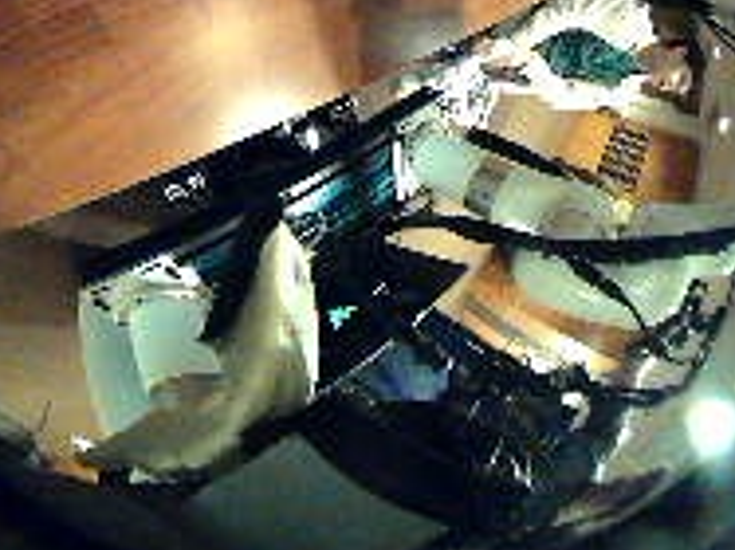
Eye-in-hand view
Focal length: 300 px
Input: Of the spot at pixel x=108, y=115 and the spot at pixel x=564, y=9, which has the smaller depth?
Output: spot at pixel x=108, y=115
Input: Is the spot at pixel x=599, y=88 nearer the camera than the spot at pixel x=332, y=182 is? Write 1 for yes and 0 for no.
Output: 0
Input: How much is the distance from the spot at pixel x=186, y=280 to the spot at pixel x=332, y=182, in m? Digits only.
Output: 0.23
